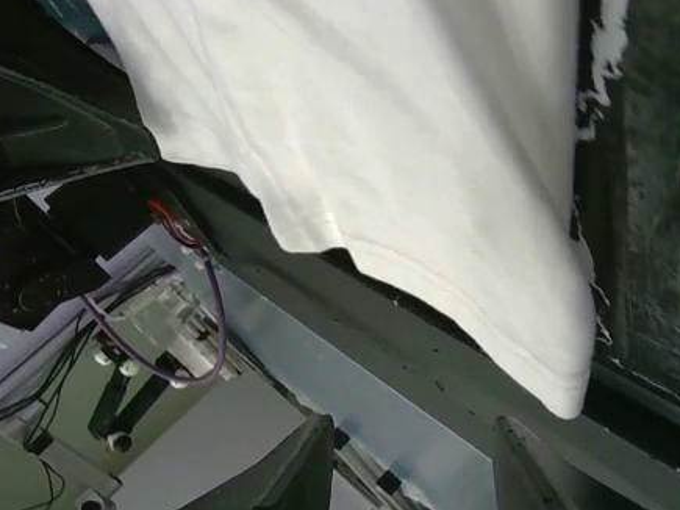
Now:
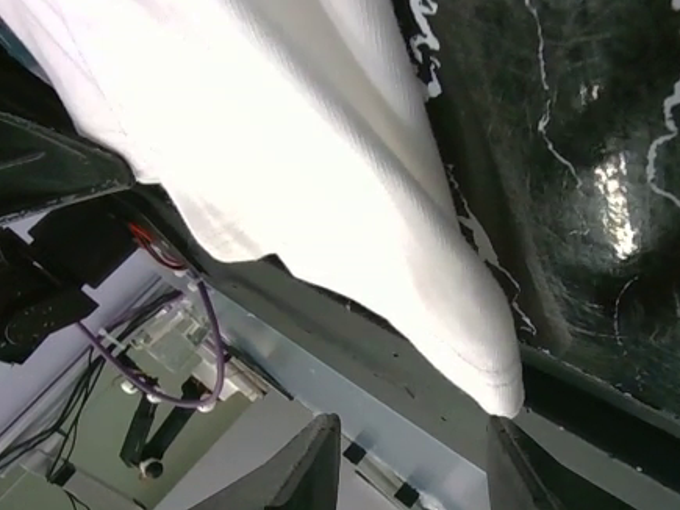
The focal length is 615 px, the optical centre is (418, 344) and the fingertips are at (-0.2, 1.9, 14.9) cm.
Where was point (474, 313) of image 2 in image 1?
[568, 325]
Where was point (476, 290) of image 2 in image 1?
[575, 304]
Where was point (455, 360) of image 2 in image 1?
[530, 363]
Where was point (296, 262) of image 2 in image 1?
[370, 258]
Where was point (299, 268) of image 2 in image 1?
[366, 264]
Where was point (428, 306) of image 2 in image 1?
[517, 315]
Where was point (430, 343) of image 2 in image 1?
[504, 346]
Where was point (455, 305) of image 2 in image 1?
[550, 316]
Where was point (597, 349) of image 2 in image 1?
[674, 363]
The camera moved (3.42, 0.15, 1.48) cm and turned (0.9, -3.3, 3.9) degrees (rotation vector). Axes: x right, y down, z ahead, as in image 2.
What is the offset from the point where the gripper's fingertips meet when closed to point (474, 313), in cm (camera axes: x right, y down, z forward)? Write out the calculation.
In image 1: (568, 325)
Lens distortion: small
With the camera's turn undone = (568, 325) rotated by (-0.9, 3.3, -3.9) degrees = (605, 323)
Parallax in x = 605 - 474 = 131 px
Pixels from centre = 605 - 418 = 187 px
Depth = (focal length · move right - pixels from centre · move ahead) / parallax = (615 · 3.42 - 187 · 1.48) / 131 = (2103.3 - 276.76) / 131 = 1826.54 / 131 = 13.9 cm
Right of the camera = (x - centre x) · depth / focal length = (474 - 418) · 13.9 / 615 = 1.3 cm
Down from the camera = (y - centre y) · depth / focal length = (313 - 344) · 13.9 / 615 = -0.7 cm
From the fingertips = (right, down, depth) - fingertips = (1.3, -0.7, 13.9) - (-0.2, 1.9, 14.9) = (1.5, -2.6, -1.0) cm
If I closed now, would that point be between the fingertips? no
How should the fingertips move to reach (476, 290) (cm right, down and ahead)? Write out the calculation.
In image 1: (575, 304)
Lens distortion: small
With the camera's turn undone = (575, 304) rotated by (-0.9, 3.3, -3.9) degrees = (610, 301)
Parallax in x = 610 - 476 = 134 px
Pixels from centre = 610 - 418 = 192 px
Depth = (focal length · move right - pixels from centre · move ahead) / parallax = (615 · 3.42 - 192 · 1.48) / 134 = (2103.3 - 284.16) / 134 = 1819.14 / 134 = 13.6 cm
Right of the camera = (x - centre x) · depth / focal length = (476 - 418) · 13.6 / 615 = 1.3 cm
Down from the camera = (y - centre y) · depth / focal length = (290 - 344) · 13.6 / 615 = -1.2 cm
From the fingertips = (right, down, depth) - fingertips = (1.3, -1.2, 13.6) - (-0.2, 1.9, 14.9) = (1.5, -3.1, -1.3) cm
If I closed now, would that point be between the fingertips? no
